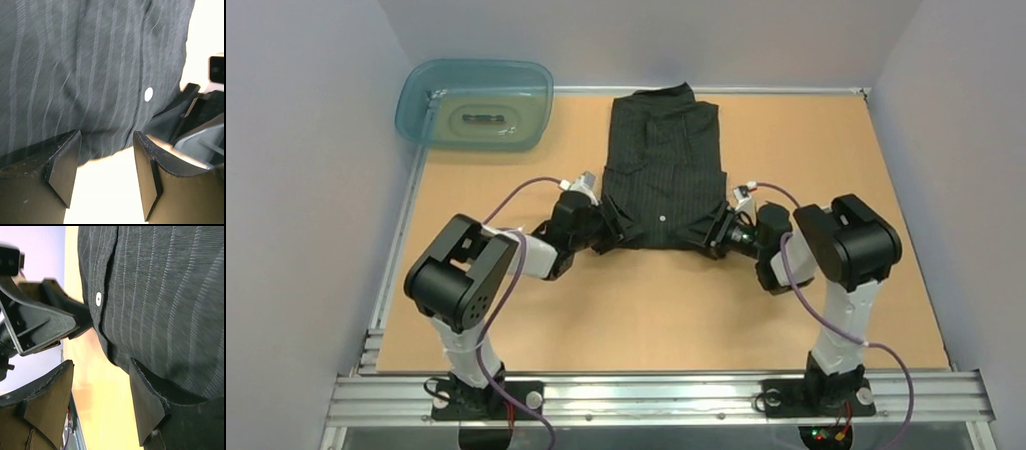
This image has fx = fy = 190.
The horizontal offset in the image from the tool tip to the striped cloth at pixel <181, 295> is 1.8 inches to the right.
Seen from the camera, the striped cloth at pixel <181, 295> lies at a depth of 3.9 inches.
